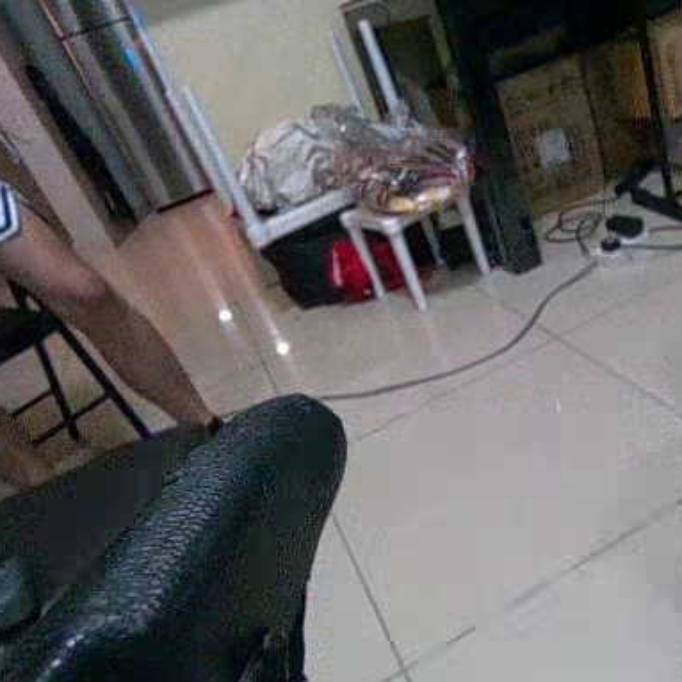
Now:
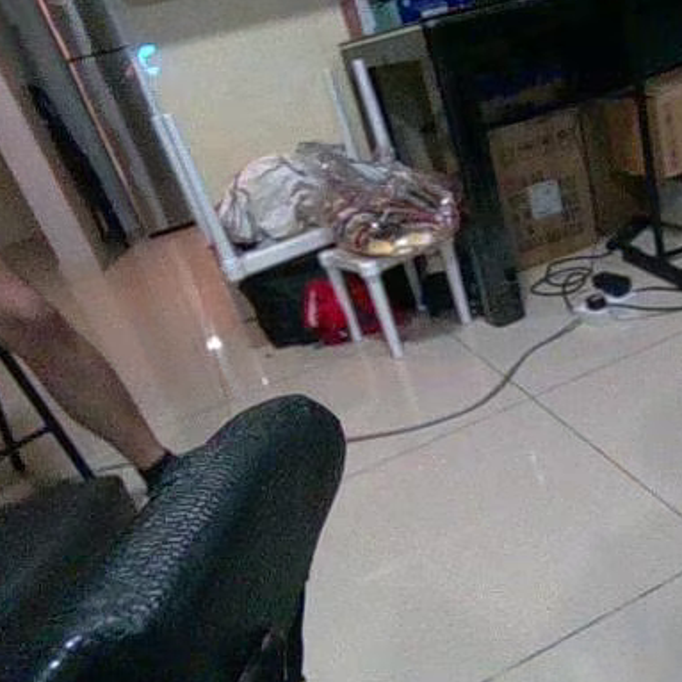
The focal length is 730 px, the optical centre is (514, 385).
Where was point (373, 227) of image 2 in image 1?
[392, 185]
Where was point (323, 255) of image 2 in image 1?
[344, 216]
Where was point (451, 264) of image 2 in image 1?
[468, 217]
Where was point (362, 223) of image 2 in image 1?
[382, 182]
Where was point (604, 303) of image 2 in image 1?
[618, 245]
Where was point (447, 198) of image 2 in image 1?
[462, 152]
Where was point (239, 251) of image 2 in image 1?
[262, 218]
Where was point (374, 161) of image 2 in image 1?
[389, 120]
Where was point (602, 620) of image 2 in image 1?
[643, 529]
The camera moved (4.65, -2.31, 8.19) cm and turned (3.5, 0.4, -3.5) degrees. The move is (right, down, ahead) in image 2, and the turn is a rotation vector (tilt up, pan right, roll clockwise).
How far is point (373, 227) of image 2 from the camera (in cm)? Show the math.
In image 1: (392, 185)
Lens distortion: small
With the camera's turn undone = (392, 185) rotated by (-3.5, -0.4, 3.5) degrees = (400, 225)
Parallax in x = 400 - 373 = 27 px
Pixels from centre = 400 - 514 = -114 px
Depth = (focal length * move right - pixels from centre * move ahead) / parallax = (730 * 4.65 - (-114) * 8.19) / 27 = (3394.5 - (-933.66)) / 27 = 4328.16 / 27 = 160.3 cm
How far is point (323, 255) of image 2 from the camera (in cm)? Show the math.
In image 1: (344, 216)
Lens distortion: small
With the camera's turn undone = (344, 216) rotated by (-3.5, -0.4, 3.5) degrees = (350, 252)
Parallax in x = 350 - 323 = 27 px
Pixels from centre = 350 - 514 = -164 px
Depth = (focal length * move right - pixels from centre * move ahead) / parallax = (730 * 4.65 - (-164) * 8.19) / 27 = (3394.5 - (-1343.16)) / 27 = 4737.66 / 27 = 175.5 cm
